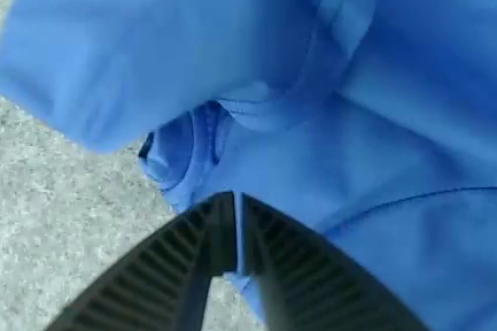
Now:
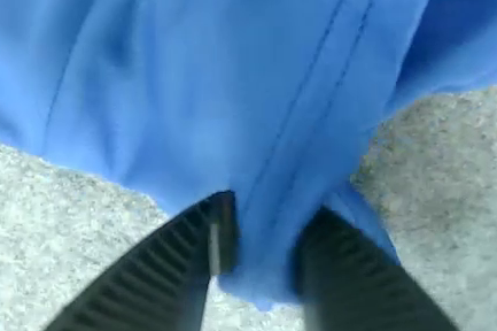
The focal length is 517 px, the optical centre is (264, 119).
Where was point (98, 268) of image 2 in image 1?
[109, 210]
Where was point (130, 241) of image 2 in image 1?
[140, 187]
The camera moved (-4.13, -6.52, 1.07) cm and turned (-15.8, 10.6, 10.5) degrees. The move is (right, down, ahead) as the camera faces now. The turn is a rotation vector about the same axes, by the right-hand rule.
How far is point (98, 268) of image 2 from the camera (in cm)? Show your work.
In image 1: (109, 210)
Lens distortion: small
With the camera's turn undone = (109, 210) rotated by (15.8, -10.6, -10.5) degrees = (9, 106)
Parallax in y = 106 - 268 = -162 px
Pixels from centre = 106 - 119 = -13 px
Depth = (focal length * move down - pixels from centre * move ahead) / parallax = (517 * (-6.52) - (-13) * 1.07) / (-162) = (-3370.84 - (-13.91)) / (-162) = -3356.93 / (-162) = 20.7 cm
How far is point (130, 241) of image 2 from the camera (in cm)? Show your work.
In image 1: (140, 187)
Lens distortion: small
With the camera's turn undone = (140, 187) rotated by (15.8, -10.6, -10.5) degrees = (36, 76)
Parallax in y = 76 - 241 = -165 px
Pixels from centre = 76 - 119 = -43 px
Depth = (focal length * move down - pixels from centre * move ahead) / parallax = (517 * (-6.52) - (-43) * 1.07) / (-165) = (-3370.84 - (-46.01)) / (-165) = -3324.83 / (-165) = 20.2 cm
